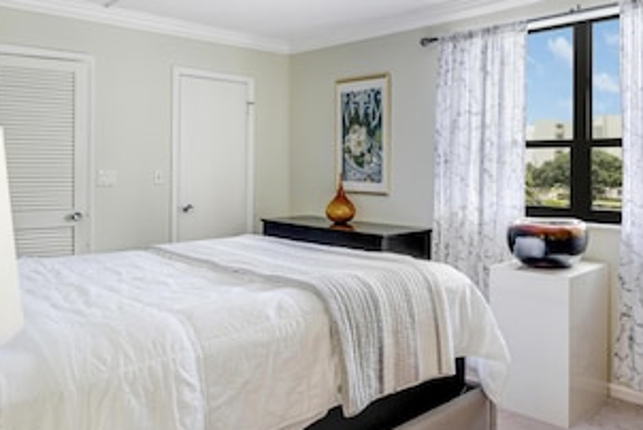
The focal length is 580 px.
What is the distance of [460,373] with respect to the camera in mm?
2465

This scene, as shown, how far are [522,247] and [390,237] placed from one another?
3.65 feet

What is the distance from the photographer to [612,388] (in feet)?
10.9

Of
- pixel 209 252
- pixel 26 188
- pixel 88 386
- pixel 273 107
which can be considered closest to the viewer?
pixel 88 386

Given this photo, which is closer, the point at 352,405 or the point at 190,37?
the point at 352,405

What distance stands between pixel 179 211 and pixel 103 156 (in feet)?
2.47

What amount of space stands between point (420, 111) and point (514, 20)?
41.3 inches

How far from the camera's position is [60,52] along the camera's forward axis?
454cm

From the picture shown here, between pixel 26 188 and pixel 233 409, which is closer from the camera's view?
pixel 233 409

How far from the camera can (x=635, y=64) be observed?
9.77 feet

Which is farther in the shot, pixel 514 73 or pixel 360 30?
pixel 360 30

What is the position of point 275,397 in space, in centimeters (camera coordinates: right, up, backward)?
(-11, -54, -184)

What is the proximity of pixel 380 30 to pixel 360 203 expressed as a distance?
148 centimetres

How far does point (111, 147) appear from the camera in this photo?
4.82 meters

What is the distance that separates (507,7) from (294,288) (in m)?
2.71

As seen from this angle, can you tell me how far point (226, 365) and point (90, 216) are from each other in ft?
10.9

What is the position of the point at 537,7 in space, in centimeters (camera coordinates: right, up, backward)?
(146, 140, -358)

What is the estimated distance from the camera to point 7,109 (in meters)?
4.39

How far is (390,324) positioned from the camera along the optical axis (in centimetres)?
211

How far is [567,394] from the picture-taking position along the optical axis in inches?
118

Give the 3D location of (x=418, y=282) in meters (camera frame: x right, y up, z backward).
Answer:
(0.39, -0.26, -2.25)

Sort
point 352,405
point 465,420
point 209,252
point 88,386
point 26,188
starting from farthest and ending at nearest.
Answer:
point 26,188 > point 209,252 > point 465,420 > point 352,405 > point 88,386

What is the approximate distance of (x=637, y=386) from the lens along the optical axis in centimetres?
311
